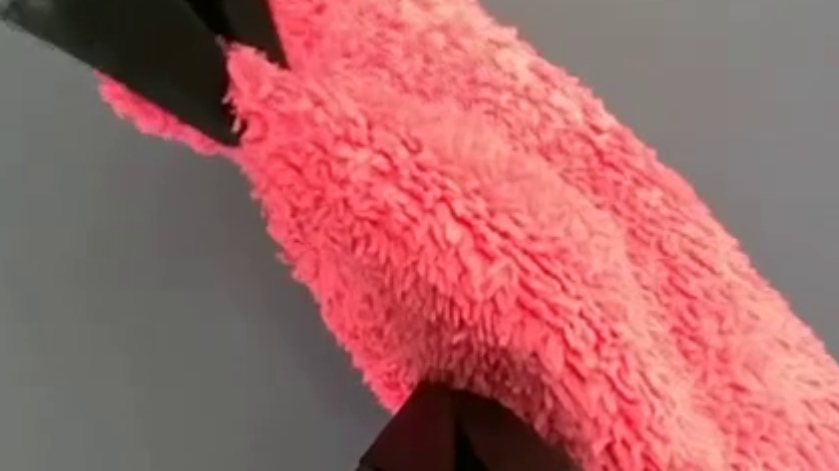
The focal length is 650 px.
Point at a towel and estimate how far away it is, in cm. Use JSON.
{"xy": [520, 265], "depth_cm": 9.7}
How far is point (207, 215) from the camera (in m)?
0.168
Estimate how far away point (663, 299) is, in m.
0.109
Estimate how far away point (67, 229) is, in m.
0.171
